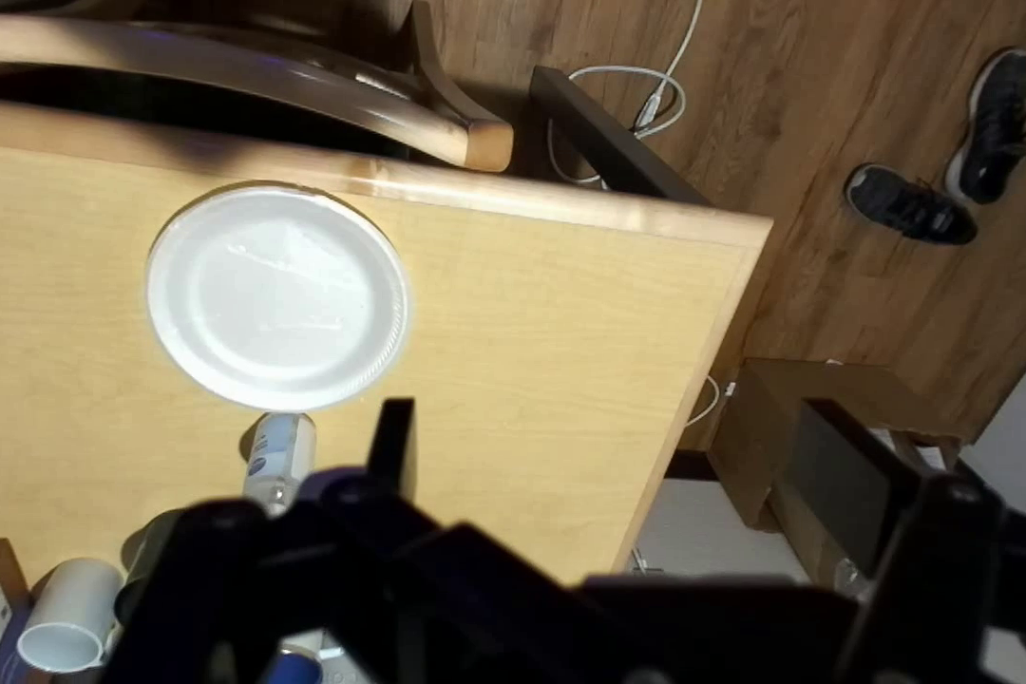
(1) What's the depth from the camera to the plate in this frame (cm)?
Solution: The camera is 60.9 centimetres from the plate.
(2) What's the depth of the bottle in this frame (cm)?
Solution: The camera is 61.6 centimetres from the bottle.
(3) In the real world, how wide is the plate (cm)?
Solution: Best guess: 22.3 centimetres.
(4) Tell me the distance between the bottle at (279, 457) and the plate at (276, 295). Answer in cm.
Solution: I'd say 14.3 centimetres.
